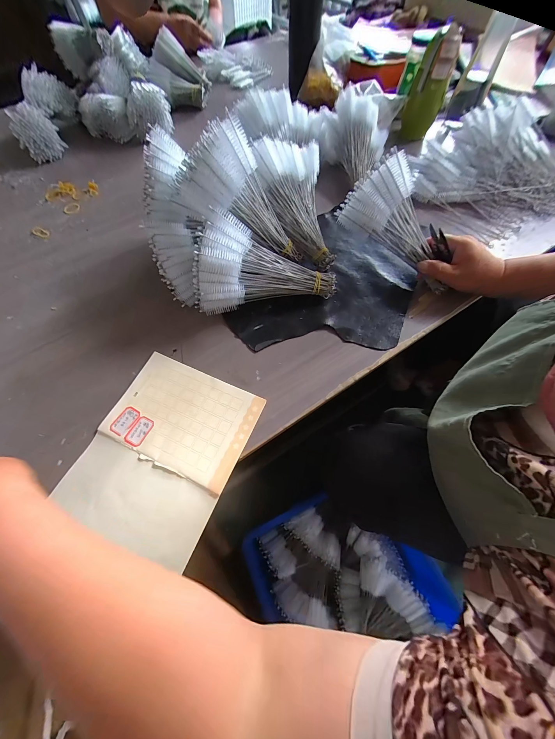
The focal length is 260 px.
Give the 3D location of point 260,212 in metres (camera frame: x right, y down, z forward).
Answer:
(-0.024, -0.224, 0.367)

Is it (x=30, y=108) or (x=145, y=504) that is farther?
(x=30, y=108)

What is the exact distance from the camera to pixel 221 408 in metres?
0.346

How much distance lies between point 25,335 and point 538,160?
1004 millimetres

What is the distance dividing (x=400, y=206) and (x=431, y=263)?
0.302ft

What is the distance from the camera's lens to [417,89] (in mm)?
542

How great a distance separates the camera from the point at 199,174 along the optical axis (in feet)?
0.948

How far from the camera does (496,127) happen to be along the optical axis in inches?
19.13

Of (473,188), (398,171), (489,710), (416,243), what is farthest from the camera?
(473,188)

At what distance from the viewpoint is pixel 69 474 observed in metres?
0.313

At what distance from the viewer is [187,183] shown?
0.295m

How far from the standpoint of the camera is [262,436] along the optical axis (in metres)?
0.331

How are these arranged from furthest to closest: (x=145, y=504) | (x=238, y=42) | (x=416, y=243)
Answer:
(x=238, y=42) > (x=416, y=243) > (x=145, y=504)

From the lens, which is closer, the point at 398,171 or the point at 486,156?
the point at 398,171

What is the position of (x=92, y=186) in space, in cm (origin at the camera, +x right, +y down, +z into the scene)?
(-39.7, -39.2, 54.9)

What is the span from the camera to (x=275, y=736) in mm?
137

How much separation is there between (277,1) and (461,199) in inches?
79.92

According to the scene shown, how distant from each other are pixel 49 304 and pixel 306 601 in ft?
2.679

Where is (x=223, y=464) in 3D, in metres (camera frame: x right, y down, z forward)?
(-0.066, 0.116, 0.314)

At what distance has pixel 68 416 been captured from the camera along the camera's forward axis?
1.130 ft

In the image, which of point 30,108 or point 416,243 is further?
point 30,108

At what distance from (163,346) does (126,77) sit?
727 mm

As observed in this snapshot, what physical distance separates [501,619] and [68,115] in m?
1.097
